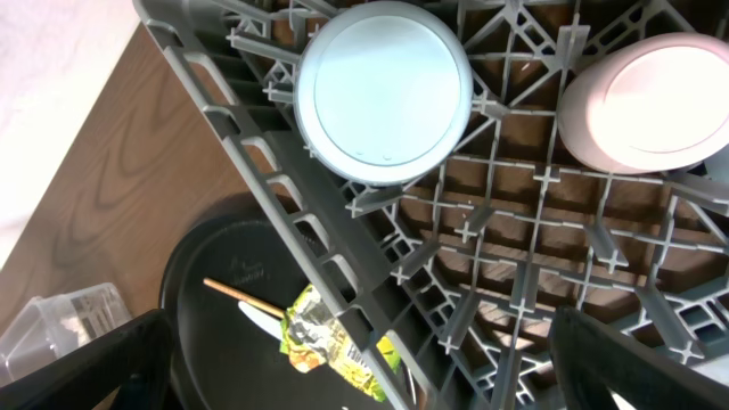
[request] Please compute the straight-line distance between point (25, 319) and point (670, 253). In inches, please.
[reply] Approx. 30.1 in.
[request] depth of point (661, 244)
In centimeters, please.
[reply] Approx. 23.2 cm.
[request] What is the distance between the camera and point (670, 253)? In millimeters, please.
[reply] Approx. 246 mm.
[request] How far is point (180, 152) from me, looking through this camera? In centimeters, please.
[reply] Approx. 45.7 cm.
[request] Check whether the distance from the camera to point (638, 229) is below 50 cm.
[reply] Yes.
